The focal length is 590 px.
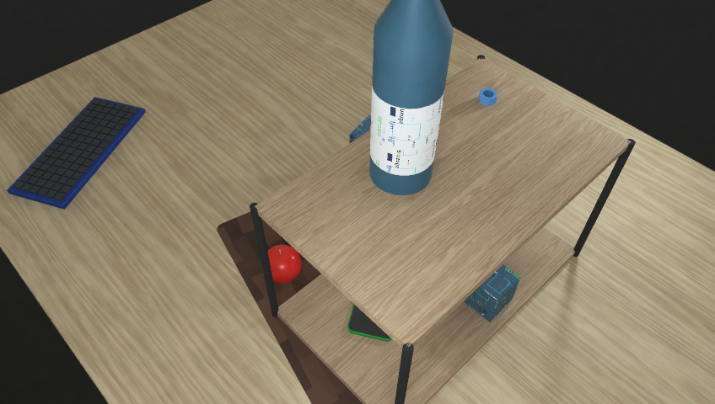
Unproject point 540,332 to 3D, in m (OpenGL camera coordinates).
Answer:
(0.308, -0.220, -0.998)

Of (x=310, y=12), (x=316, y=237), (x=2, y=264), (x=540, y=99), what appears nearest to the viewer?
(x=316, y=237)

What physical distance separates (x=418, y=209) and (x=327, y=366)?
1.072 feet

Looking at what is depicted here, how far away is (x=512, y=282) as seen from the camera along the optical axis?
96.1 cm

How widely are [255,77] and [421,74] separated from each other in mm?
855

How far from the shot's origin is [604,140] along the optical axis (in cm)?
88.1

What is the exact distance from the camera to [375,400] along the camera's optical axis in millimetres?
907

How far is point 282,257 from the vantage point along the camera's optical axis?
1.02 m

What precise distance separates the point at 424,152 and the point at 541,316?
1.424 ft

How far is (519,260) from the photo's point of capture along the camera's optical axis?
1.07 m

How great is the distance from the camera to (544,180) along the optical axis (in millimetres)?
830

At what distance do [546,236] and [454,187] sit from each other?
375 millimetres

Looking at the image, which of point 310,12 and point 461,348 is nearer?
point 461,348

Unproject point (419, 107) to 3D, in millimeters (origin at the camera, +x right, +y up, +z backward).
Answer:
(72, 110, -692)

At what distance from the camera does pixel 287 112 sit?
135.1 cm

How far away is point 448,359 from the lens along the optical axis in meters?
0.95

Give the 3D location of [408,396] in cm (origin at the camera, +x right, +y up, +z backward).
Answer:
(7.8, -29.8, -91.2)

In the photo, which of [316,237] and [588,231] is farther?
[588,231]

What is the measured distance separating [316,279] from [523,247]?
38.3 centimetres

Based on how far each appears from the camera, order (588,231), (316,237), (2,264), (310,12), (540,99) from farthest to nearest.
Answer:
1. (2,264)
2. (310,12)
3. (588,231)
4. (540,99)
5. (316,237)

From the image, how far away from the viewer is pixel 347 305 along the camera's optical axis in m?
1.01

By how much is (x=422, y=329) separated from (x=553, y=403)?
1.221 ft
